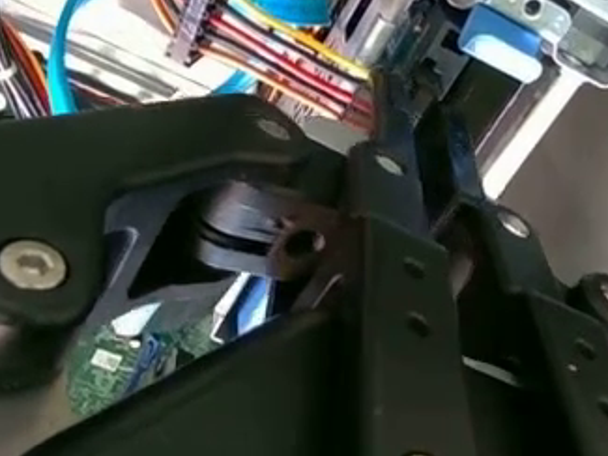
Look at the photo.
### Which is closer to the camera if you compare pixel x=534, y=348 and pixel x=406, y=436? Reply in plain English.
For pixel x=534, y=348 versus pixel x=406, y=436, closer to the camera is pixel x=406, y=436.

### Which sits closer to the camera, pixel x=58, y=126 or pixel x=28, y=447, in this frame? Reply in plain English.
In the depth comparison of pixel x=58, y=126 and pixel x=28, y=447, the closer one is pixel x=28, y=447.

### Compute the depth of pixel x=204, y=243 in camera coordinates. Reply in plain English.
The estimated depth of pixel x=204, y=243 from the camera is 10.7 centimeters.

